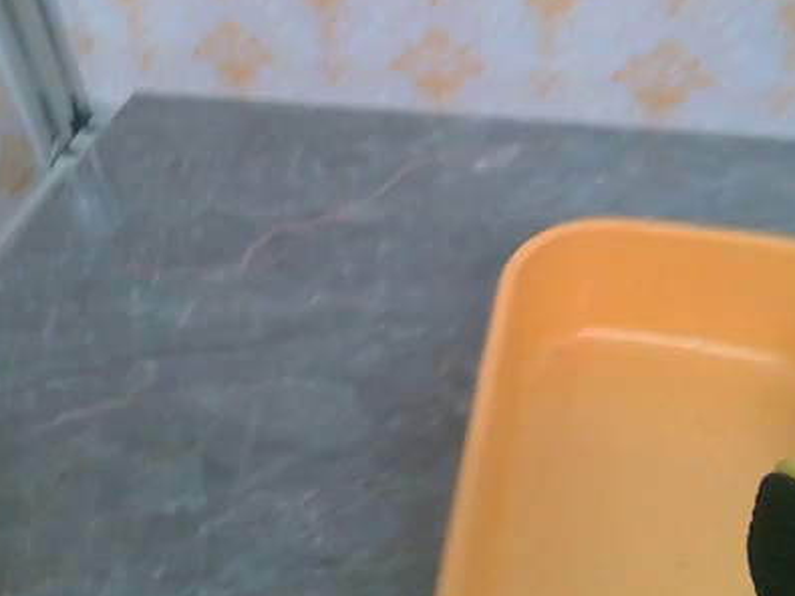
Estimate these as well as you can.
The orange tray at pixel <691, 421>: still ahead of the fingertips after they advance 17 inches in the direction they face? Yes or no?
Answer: No.
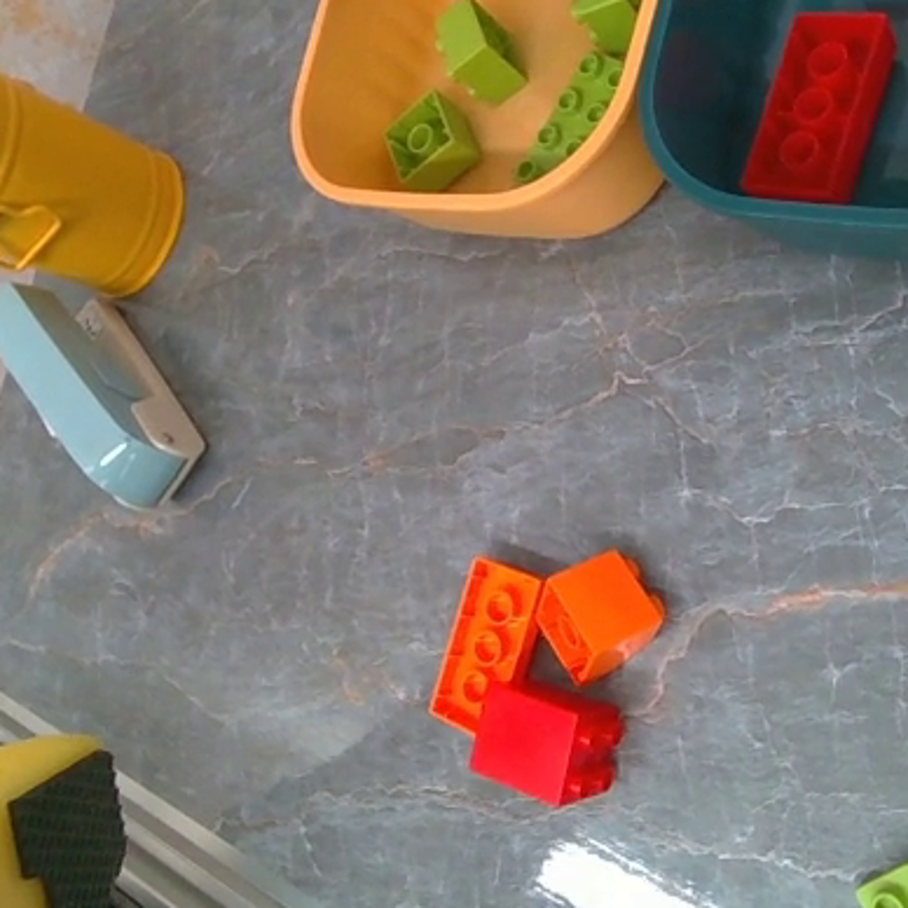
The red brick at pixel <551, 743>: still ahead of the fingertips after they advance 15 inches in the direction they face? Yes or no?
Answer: No.
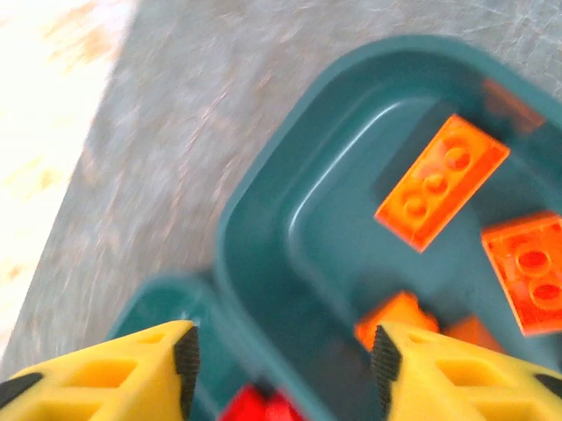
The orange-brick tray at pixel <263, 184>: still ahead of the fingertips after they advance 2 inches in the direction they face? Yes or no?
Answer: Yes.
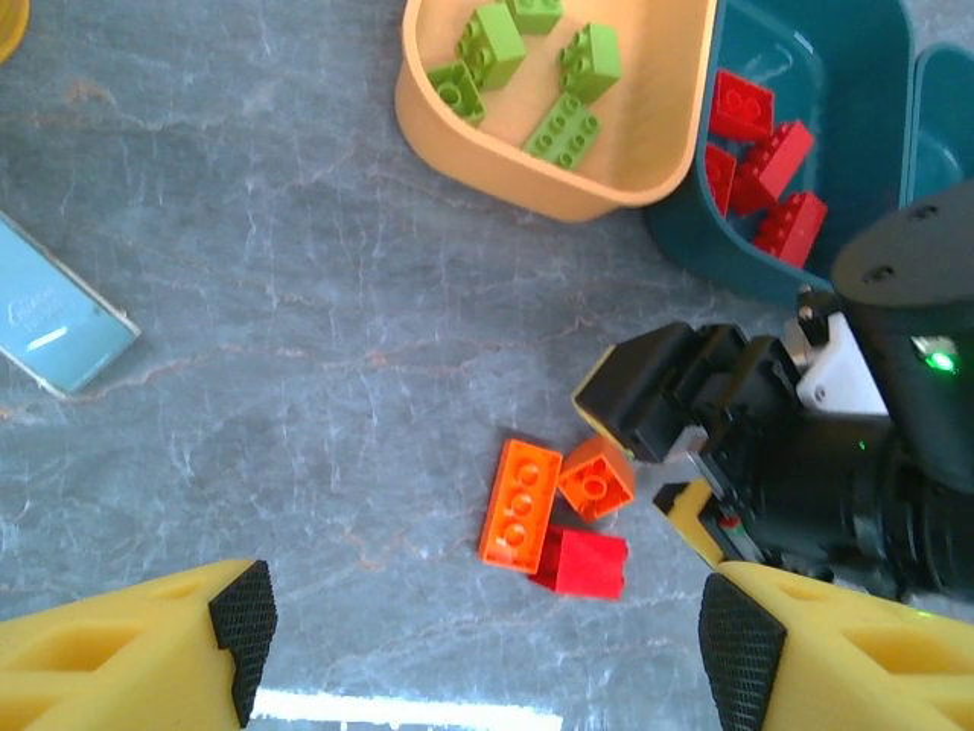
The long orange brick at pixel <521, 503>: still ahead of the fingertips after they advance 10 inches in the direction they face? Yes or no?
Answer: No.
